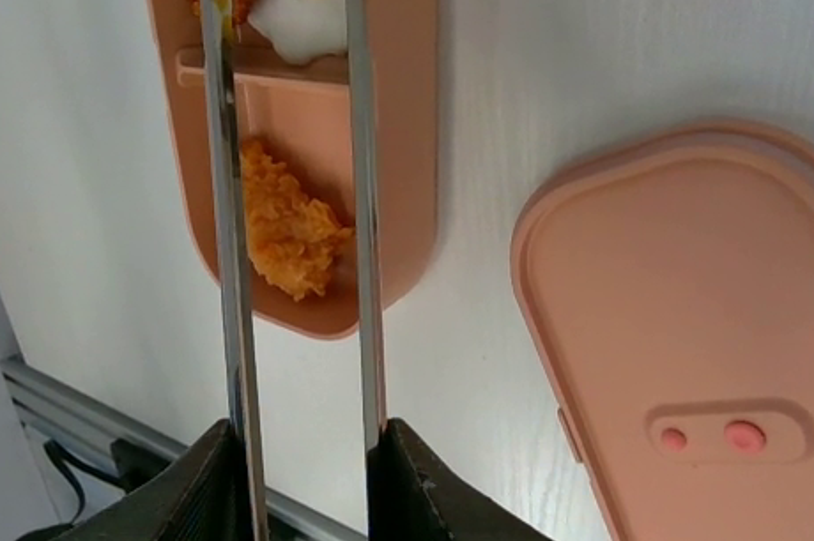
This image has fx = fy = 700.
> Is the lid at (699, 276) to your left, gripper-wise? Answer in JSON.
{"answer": false}
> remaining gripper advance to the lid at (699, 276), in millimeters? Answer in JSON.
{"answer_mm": 59}
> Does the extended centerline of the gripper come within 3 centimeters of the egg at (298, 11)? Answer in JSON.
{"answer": true}
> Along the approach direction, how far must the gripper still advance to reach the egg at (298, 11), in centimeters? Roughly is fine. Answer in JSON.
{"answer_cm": 17}
